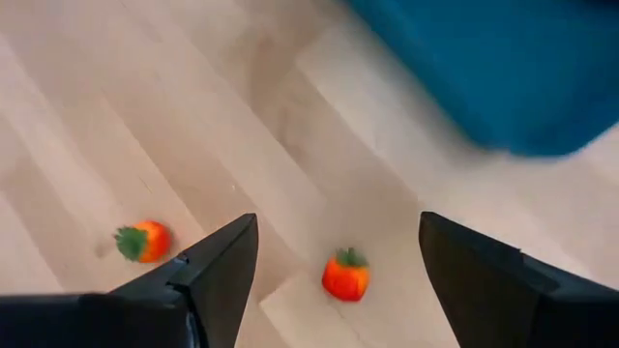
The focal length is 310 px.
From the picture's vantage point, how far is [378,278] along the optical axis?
8.61 inches

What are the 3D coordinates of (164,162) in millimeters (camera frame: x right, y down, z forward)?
(-122, -10, 263)

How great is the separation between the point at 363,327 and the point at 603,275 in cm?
15.0

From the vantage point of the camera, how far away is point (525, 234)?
0.199 metres

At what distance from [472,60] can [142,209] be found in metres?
0.279

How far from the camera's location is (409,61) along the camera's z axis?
220mm

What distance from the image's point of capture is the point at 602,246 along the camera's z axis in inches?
7.43

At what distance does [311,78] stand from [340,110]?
1.33 inches

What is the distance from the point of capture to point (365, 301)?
0.220 meters

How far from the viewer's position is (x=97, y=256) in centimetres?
27.5

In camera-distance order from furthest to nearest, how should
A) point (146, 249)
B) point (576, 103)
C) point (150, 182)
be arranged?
point (150, 182) → point (146, 249) → point (576, 103)

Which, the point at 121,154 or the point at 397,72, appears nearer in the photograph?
the point at 397,72

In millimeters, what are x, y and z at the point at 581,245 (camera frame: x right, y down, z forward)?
(167, 43, 191)

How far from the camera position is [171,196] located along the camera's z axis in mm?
260

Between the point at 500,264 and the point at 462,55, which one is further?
the point at 462,55

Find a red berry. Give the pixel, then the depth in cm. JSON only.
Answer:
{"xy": [346, 275], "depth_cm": 19.6}

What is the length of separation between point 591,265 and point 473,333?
0.563 feet

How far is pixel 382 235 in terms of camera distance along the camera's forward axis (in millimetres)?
220
